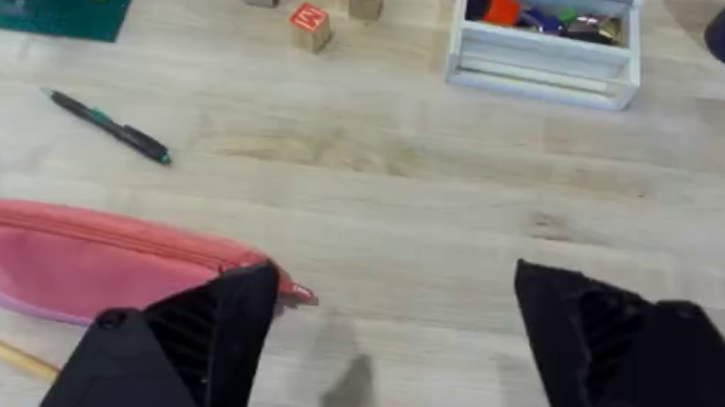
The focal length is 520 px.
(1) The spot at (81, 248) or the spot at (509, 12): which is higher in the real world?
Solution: the spot at (81, 248)
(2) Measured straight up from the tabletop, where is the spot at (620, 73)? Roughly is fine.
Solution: 2 cm
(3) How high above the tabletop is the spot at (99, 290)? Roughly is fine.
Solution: 6 cm
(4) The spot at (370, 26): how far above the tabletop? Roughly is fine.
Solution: 0 cm
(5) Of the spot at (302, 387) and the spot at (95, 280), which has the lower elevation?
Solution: the spot at (302, 387)
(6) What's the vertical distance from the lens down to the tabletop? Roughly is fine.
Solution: 43 cm
